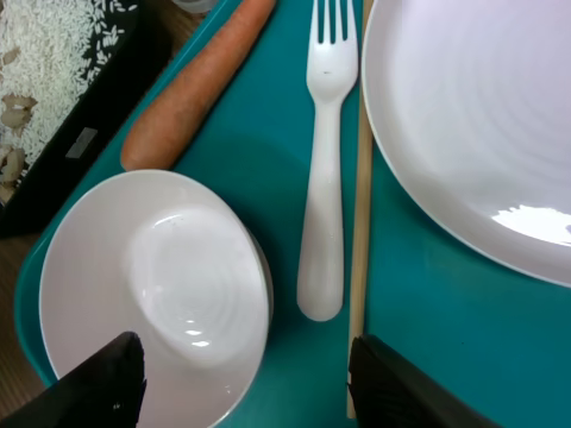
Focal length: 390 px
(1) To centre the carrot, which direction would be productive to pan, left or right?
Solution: left
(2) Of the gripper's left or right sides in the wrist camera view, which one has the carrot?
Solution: left
